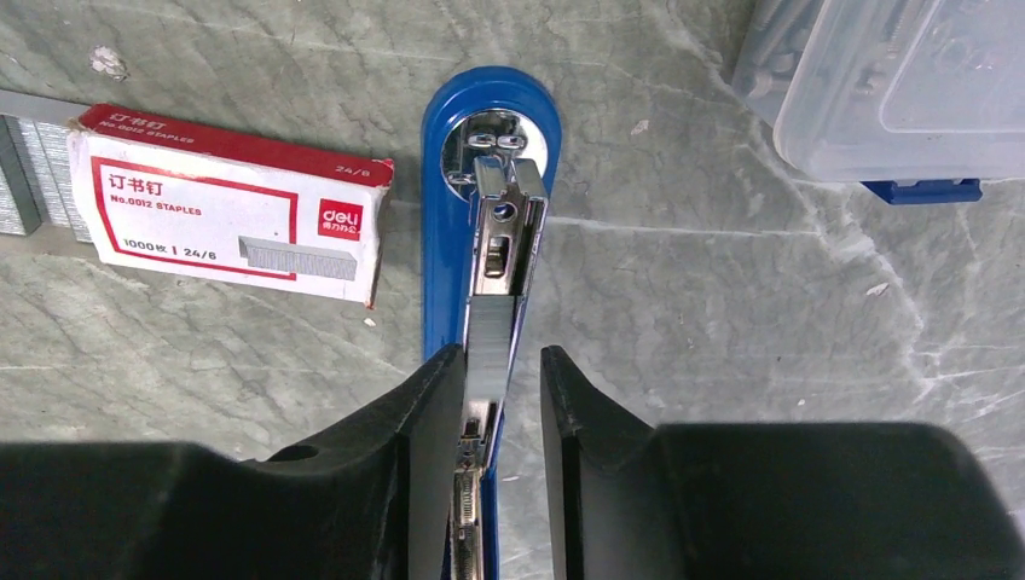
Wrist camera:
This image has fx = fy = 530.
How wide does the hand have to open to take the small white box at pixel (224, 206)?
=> 4 cm
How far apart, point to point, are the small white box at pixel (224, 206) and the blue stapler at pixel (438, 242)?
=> ~6 cm
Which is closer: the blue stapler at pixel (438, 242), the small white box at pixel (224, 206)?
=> The small white box is the nearer one.
